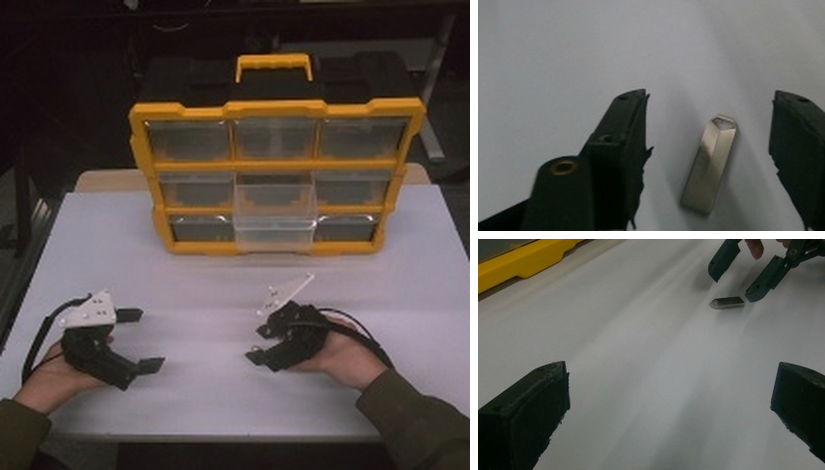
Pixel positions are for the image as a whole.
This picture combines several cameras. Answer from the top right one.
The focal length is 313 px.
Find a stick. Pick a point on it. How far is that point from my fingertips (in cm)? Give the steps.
Where the fingertips would meet: pixel (702, 108), depth ≈ 11.2 cm
Stick: pixel (709, 166), depth ≈ 12.2 cm
Forward = object depth - fingertip depth = 12.2 - 11.2 = 1.0 cm
Right of the fingertips ≈ 0.3 cm
Down from the fingertips ≈ 2.4 cm
Distance = sqrt(forward^2 + right^2 + down^2) = sqrt(1.0^2 + 0.3^2 + 2.4^2) = 2.6 cm
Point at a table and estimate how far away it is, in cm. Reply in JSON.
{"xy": [554, 26], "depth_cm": 15.8}
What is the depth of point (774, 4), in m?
0.152
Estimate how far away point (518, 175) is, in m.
0.129
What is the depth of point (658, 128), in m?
0.132
